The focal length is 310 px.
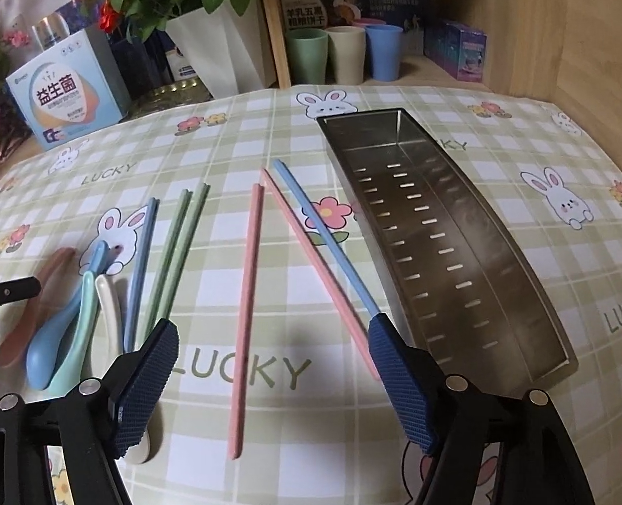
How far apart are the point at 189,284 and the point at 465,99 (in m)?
0.467

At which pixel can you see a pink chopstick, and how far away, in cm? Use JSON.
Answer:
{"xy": [245, 309], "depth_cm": 20.4}

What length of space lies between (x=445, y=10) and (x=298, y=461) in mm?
870

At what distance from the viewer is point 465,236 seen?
8.91 inches

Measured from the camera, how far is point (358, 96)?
0.410 metres

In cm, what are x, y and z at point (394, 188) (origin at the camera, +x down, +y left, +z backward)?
(-5.7, -7.6, -26.9)

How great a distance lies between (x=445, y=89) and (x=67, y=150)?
0.687 metres

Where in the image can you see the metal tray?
(540, 323)

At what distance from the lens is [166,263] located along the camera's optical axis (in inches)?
9.14

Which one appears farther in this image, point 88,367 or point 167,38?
point 167,38

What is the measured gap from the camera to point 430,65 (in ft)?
1.902

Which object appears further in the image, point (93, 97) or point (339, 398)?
point (93, 97)

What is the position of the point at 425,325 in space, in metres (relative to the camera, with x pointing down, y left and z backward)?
(0.047, -0.074, -0.187)

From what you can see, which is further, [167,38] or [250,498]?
[167,38]

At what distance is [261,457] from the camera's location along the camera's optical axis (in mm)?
142

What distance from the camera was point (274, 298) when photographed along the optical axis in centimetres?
20.9

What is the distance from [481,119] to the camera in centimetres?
36.0

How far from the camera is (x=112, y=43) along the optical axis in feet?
1.511

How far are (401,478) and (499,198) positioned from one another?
0.819 feet
